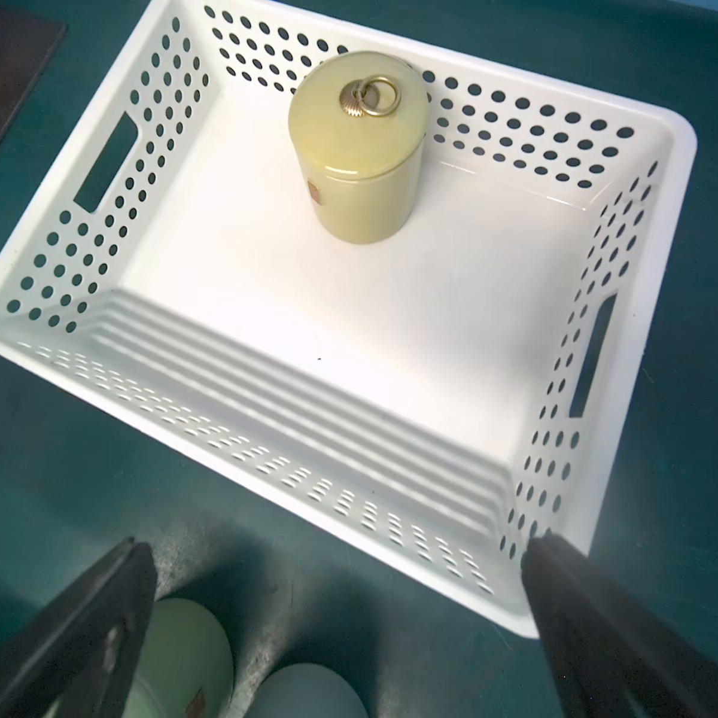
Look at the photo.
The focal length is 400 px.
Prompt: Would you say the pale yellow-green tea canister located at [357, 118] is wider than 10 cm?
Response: no

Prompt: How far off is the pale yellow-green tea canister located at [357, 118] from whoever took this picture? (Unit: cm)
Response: 22.2 cm

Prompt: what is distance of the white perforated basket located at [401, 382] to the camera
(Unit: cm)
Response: 28.0 cm

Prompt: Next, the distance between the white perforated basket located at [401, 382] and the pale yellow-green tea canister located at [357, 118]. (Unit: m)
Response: 0.156 m

